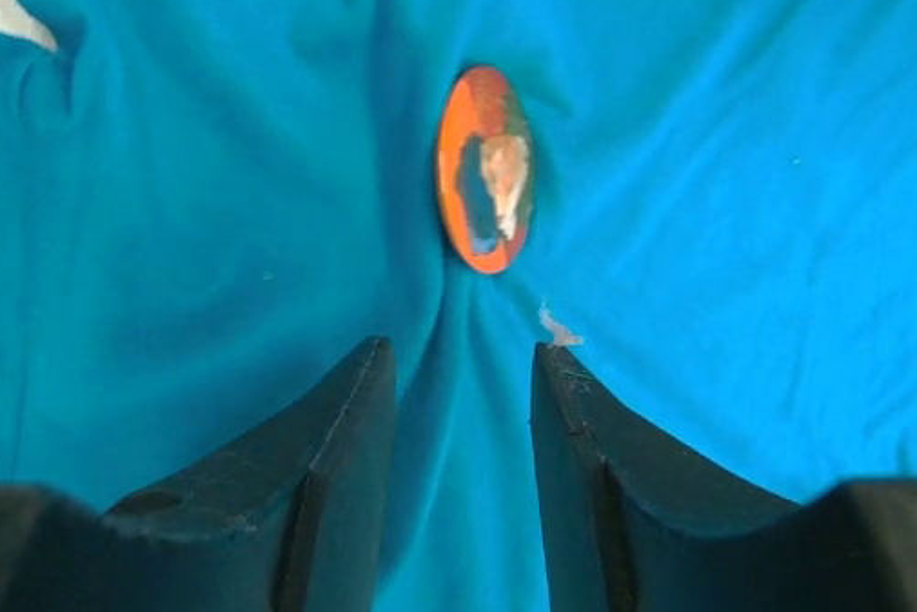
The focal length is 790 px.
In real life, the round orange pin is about 4.5 centimetres long.
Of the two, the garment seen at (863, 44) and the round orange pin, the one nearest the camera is the round orange pin.
